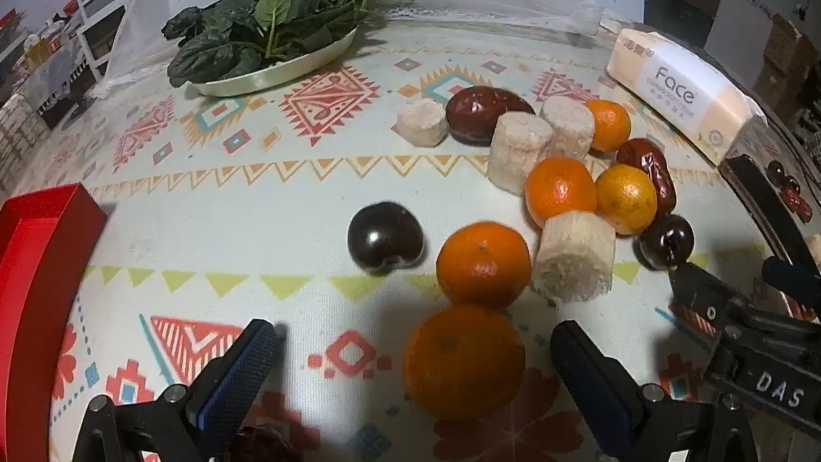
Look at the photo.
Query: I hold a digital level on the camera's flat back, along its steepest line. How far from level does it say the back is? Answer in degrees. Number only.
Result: 35
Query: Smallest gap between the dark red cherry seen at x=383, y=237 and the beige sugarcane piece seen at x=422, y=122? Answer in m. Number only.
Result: 0.061
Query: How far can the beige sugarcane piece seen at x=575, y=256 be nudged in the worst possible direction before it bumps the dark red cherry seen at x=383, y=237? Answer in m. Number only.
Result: 0.041
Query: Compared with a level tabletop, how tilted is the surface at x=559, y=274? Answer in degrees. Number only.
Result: 89
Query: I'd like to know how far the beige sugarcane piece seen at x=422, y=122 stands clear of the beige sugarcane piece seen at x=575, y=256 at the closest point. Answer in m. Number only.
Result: 0.078
